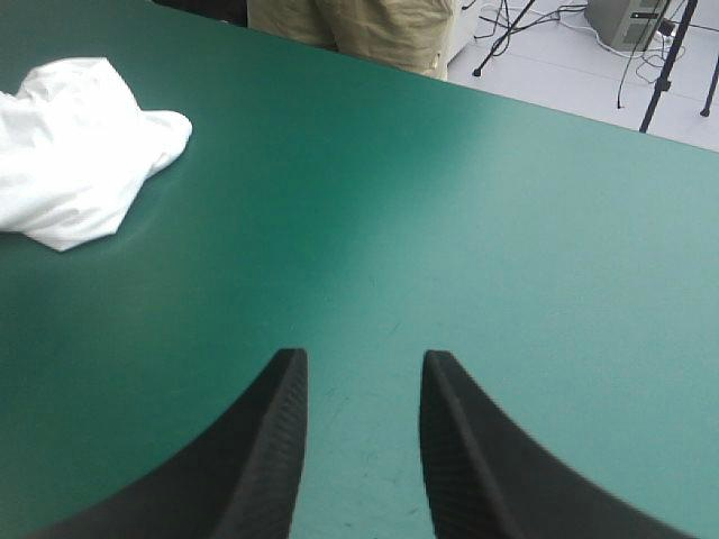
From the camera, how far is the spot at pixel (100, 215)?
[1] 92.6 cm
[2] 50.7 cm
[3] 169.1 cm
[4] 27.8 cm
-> 2
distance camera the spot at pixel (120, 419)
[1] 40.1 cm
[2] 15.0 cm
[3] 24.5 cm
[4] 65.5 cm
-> 1
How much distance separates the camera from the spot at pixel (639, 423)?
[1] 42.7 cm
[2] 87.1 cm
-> 1
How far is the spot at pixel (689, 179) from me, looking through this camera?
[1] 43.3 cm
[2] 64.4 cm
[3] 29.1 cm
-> 2
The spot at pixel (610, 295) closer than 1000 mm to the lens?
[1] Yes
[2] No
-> 1
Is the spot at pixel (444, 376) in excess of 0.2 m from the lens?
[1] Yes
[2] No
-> 2
